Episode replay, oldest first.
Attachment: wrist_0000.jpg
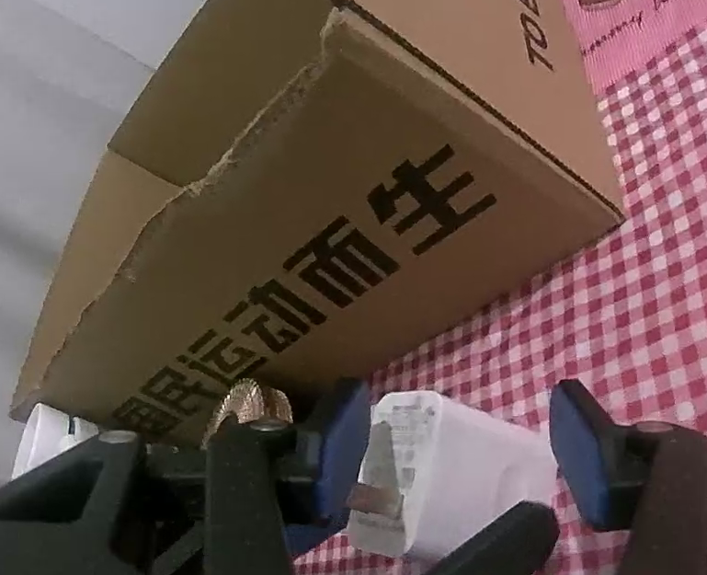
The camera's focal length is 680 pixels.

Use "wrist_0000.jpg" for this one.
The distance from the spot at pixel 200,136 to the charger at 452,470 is 360 millimeters.
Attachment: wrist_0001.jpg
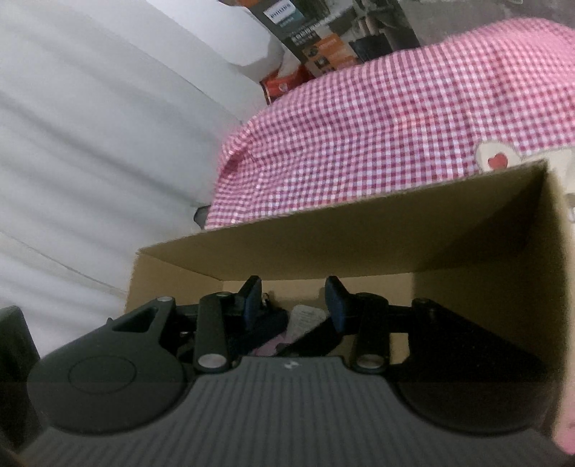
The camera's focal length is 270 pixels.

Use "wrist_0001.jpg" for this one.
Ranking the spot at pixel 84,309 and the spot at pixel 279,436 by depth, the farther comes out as the spot at pixel 84,309.
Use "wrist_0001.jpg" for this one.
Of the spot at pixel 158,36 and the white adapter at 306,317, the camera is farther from the spot at pixel 158,36.
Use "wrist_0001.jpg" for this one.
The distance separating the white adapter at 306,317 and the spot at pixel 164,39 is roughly 1244 millimeters.
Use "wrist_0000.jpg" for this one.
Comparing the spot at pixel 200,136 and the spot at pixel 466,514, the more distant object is the spot at pixel 200,136.
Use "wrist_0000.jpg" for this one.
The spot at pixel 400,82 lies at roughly 158 millimeters from the camera.
